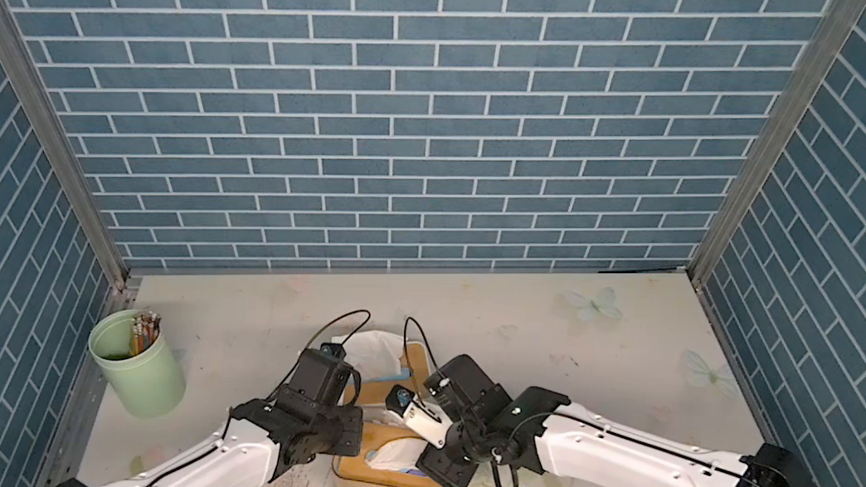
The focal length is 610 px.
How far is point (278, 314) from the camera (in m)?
1.166
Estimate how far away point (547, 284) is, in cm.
123.6
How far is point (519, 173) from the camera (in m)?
1.090
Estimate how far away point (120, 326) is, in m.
0.974
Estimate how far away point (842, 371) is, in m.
0.888
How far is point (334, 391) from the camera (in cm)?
71.6
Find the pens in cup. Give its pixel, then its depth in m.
(143, 328), 0.906 m
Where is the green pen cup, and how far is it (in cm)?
(148, 382), 92.6 cm
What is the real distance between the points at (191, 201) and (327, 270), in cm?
29.9
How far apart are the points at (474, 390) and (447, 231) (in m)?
0.565
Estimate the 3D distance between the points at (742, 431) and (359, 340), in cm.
66.1
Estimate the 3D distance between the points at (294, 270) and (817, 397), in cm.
94.6
